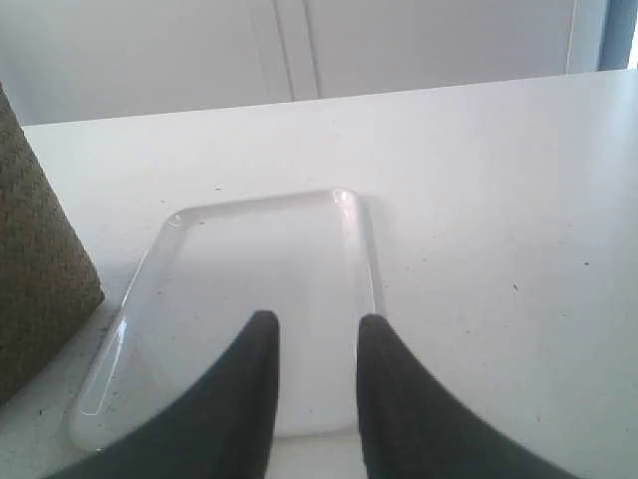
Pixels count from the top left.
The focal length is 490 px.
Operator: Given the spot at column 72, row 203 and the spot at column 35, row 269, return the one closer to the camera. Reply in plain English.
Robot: The spot at column 35, row 269 is nearer.
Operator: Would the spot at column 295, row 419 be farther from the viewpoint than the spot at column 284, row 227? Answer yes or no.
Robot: No.
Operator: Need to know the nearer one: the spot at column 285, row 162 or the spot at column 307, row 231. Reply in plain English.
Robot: The spot at column 307, row 231 is nearer the lens.
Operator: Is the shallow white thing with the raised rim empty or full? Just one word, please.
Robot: Empty
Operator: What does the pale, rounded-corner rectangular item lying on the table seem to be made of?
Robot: Smooth white plastic
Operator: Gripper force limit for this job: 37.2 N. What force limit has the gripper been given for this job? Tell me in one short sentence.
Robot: The gripper's force limit is 37.2 N.
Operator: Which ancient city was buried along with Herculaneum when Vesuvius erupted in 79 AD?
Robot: Pompeii
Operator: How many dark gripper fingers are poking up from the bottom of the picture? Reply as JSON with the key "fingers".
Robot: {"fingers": 2}
